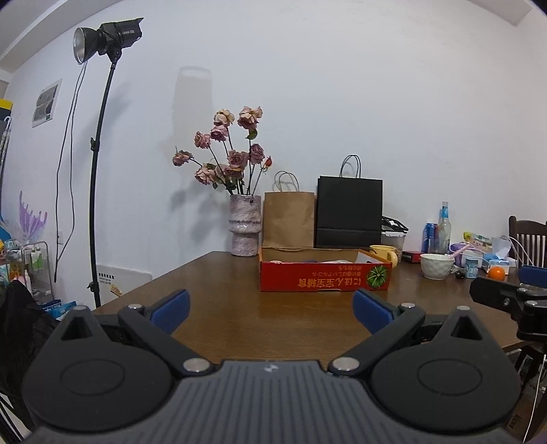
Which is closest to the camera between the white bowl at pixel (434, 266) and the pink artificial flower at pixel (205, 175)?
The white bowl
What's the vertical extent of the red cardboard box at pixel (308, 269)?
7.0 centimetres
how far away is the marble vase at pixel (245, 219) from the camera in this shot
96.4 centimetres
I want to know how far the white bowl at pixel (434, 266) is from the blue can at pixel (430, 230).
36.7 centimetres
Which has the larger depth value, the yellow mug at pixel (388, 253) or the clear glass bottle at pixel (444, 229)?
The clear glass bottle
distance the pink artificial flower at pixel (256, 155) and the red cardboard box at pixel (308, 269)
48.8 centimetres
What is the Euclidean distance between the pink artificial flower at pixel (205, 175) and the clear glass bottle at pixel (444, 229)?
100.8 centimetres
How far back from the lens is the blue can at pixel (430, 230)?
94.3 centimetres
